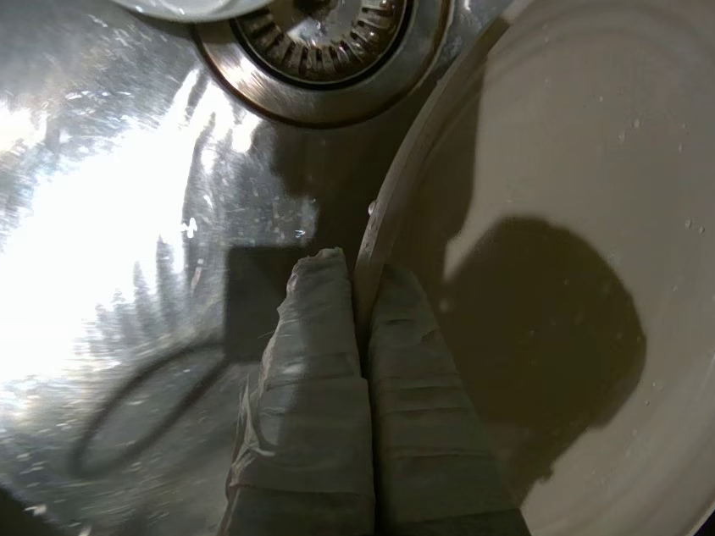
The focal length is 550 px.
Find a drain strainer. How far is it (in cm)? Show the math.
Pixel: (318, 41)
Opposite edges: (243, 43), (395, 43)
Span in the image = 395 - 243 = 152 px
Physical span ~ 6.3 cm
Distance = focal length * physical span / span in the image = 550 * 6.3 / 152 = 22.8 cm
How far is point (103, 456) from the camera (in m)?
0.261
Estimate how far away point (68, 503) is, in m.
0.259
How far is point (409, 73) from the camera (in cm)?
23.2
